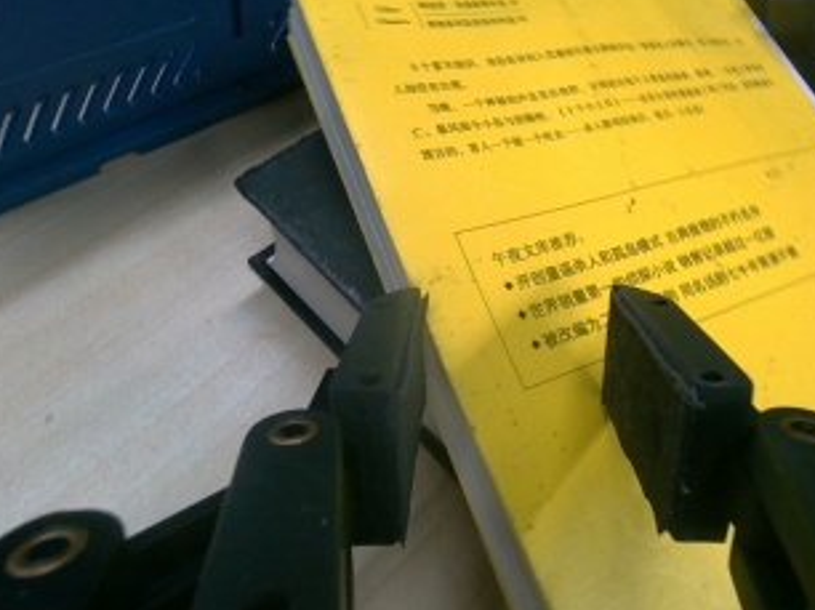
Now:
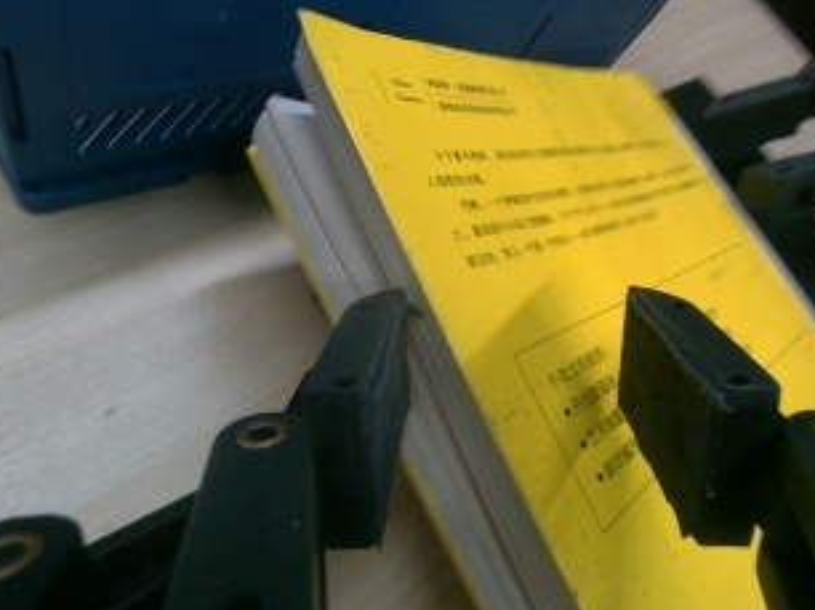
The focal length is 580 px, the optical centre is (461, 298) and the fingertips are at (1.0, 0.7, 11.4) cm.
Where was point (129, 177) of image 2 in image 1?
[32, 180]
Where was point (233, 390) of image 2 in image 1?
[172, 377]
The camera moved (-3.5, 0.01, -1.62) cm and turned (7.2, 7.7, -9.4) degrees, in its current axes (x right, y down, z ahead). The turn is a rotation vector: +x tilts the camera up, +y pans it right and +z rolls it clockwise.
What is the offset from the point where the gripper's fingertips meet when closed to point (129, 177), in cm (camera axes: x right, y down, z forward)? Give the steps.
In image 1: (32, 180)
Lens distortion: small
With the camera's turn undone = (32, 180) rotated by (-7.2, -7.7, 9.4) degrees = (-66, 164)
Disparity in x = -66 − 129 = -195 px
Pixels from centre = -66 − 461 = -527 px
Depth = (focal length × move right − pixels from centre × move ahead) / disparity = (580 × (-3.5) − (-527) × (-1.62)) / (-195) = (-2030 − 853.74) / (-195) = -2883.74 / (-195) = 14.8 cm
Right of the camera = (x − centre x) × depth / focal length = (129 − 461) × 14.8 / 580 = -8.5 cm
Down from the camera = (y − centre y) × depth / focal length = (177 − 298) × 14.8 / 580 = -3.1 cm
From the fingertips = (right, down, depth) − fingertips = (-8.5, -3.1, 14.8) − (1.0, 0.7, 11.4) = (-9.5, -3.8, 3.4) cm
Would the fingertips close on that exact spot? no
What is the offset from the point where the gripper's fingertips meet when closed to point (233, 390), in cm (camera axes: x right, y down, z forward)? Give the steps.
In image 1: (172, 377)
Lens distortion: small
With the camera's turn undone = (172, 377) rotated by (-7.2, -7.7, 9.4) degrees = (43, 402)
Disparity in x = 43 − 233 = -190 px
Pixels from centre = 43 − 461 = -418 px
Depth = (focal length × move right − pixels from centre × move ahead) / disparity = (580 × (-3.5) − (-418) × (-1.62)) / (-190) = (-2030 − 677.16) / (-190) = -2707.16 / (-190) = 14.2 cm
Right of the camera = (x − centre x) × depth / focal length = (233 − 461) × 14.2 / 580 = -5.6 cm
Down from the camera = (y − centre y) × depth / focal length = (390 − 298) × 14.2 / 580 = 2.3 cm
From the fingertips = (right, down, depth) − fingertips = (-5.6, 2.3, 14.2) − (1.0, 0.7, 11.4) = (-6.6, 1.6, 2.8) cm
Would the fingertips close on that exact spot? no
